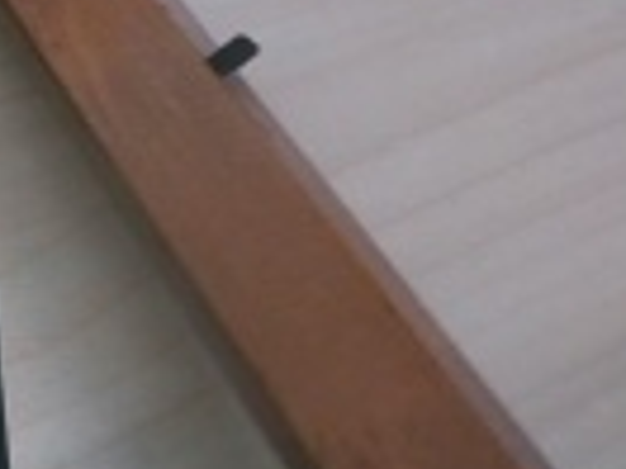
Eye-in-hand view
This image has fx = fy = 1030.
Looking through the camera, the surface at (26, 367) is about 0.135 m away.
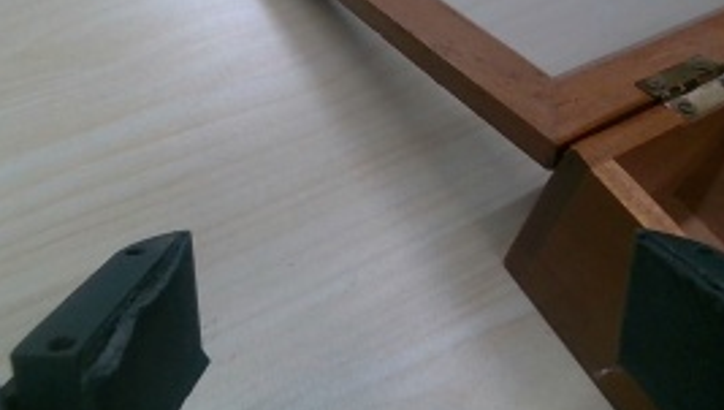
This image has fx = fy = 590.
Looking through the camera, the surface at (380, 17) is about 0.172 m away.
